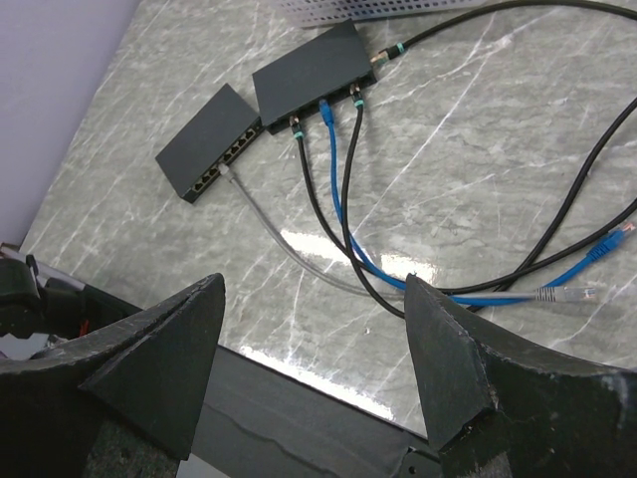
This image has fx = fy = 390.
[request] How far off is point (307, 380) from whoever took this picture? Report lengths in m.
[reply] Roughly 0.416 metres.
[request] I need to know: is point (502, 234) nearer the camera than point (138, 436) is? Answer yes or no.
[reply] No.
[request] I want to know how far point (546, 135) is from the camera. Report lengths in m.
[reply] Roughly 0.393 metres.
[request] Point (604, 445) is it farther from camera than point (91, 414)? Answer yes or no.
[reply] No.
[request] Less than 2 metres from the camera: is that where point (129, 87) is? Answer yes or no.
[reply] Yes.
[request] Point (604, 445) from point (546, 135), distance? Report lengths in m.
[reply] Roughly 0.416 metres.
